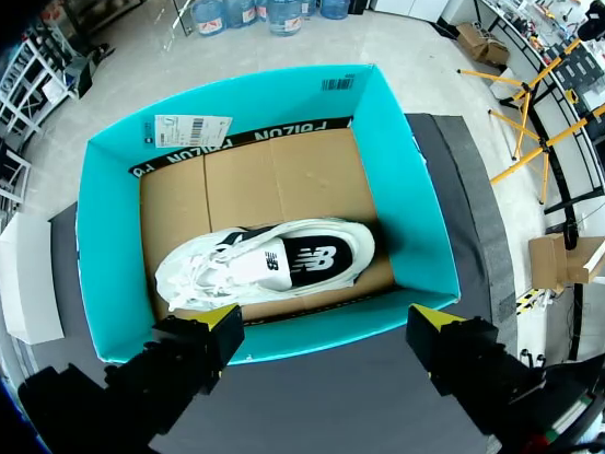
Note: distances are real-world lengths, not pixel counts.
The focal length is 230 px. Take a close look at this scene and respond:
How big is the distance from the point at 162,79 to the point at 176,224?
182.9cm

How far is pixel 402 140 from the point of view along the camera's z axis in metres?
0.217

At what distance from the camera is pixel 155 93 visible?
4.276 feet

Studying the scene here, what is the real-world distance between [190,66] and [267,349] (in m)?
2.013

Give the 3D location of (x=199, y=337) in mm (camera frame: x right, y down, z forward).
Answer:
(-37, 38, 68)

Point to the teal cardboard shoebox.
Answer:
(95,240)

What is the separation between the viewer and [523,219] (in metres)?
1.155

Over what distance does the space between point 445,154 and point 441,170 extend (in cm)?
4.1

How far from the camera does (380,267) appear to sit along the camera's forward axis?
1.042ft

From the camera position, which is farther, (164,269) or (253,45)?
(253,45)

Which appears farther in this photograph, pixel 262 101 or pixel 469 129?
pixel 469 129

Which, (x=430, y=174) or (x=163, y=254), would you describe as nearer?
(x=163, y=254)

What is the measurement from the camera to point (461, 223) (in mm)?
346

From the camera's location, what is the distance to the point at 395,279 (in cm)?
31.1

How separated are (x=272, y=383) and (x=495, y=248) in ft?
1.565

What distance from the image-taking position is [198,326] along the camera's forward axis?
7.7 cm

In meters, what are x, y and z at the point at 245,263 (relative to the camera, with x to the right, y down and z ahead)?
(-0.061, 0.038, 0.238)

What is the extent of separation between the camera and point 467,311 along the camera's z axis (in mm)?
315
